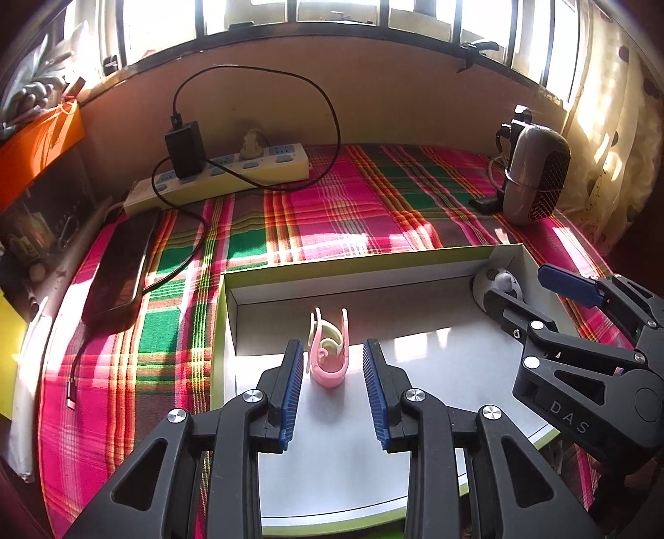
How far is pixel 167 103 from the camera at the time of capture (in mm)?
260

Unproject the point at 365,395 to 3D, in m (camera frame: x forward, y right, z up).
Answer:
(0.139, 0.020, -0.067)

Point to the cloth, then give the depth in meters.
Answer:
(332, 207), 0.257 meters

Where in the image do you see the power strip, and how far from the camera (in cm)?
[277,171], 28.0 cm

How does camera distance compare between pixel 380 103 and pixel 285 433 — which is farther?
pixel 380 103

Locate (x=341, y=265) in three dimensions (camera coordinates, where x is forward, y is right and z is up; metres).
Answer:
(0.164, 0.006, 0.010)

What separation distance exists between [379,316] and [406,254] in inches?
1.82

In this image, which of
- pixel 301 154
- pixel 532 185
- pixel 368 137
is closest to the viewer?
pixel 532 185

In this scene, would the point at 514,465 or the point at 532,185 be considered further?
the point at 532,185

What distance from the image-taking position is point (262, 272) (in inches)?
6.21

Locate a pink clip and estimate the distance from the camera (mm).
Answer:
(327, 353), 139 mm

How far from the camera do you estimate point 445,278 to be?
19.1cm

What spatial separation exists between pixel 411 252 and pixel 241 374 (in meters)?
0.135

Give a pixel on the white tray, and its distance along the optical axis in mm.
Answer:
[436, 365], 150 mm

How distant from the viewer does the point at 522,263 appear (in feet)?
0.590

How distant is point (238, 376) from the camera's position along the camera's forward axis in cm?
14.2

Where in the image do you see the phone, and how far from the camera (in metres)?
(118, 265), 0.189 metres

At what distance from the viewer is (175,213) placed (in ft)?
0.863

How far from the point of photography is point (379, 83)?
1.031 ft

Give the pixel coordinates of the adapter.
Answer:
(184, 154)

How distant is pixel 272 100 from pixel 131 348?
14.62 inches

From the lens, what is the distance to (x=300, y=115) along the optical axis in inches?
13.41

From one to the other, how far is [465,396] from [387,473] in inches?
2.71
